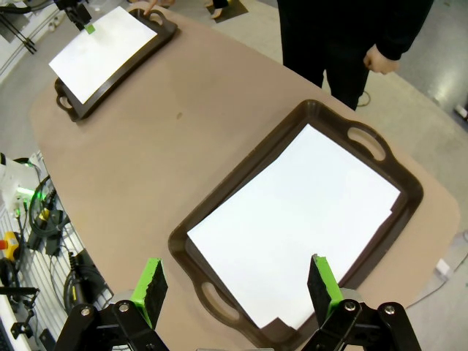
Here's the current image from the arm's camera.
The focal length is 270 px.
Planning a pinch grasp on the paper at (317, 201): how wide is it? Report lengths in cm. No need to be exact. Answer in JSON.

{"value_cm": 23}

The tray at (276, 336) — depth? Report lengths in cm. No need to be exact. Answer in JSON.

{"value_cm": 39}

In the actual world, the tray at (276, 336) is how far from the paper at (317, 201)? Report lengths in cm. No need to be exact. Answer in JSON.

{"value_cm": 24}

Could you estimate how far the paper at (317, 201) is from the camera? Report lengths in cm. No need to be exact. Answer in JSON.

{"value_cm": 45}

